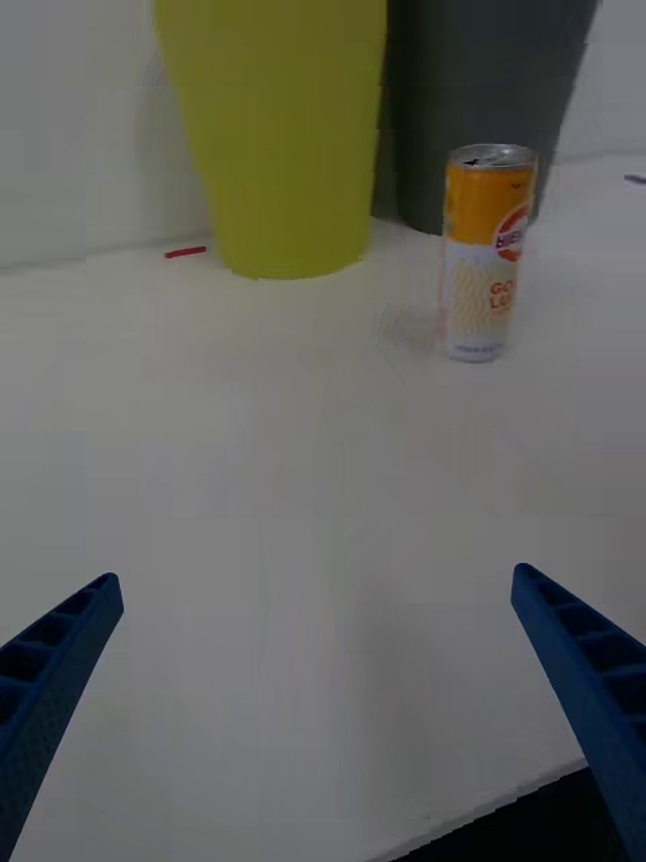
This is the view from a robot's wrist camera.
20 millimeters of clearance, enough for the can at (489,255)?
no
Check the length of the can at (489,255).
137 millimeters
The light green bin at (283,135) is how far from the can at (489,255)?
208 millimeters
